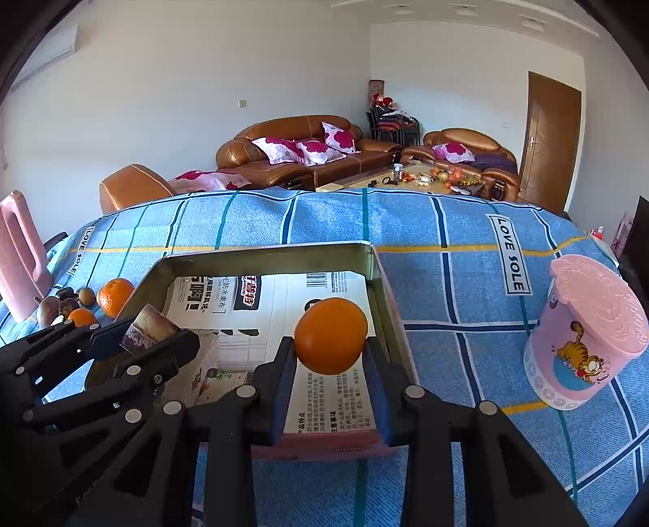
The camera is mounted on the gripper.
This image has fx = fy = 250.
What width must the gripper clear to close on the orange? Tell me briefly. Maybe 3.3cm.
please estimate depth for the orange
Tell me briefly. Close to 10.8cm.
